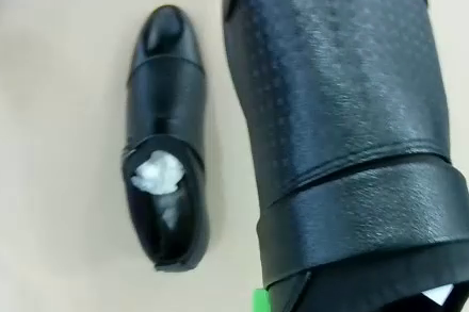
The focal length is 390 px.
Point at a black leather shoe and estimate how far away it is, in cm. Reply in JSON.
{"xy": [162, 166], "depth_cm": 33.0}
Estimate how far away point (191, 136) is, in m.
0.344
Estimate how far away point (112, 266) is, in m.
0.425
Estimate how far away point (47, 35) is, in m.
0.385
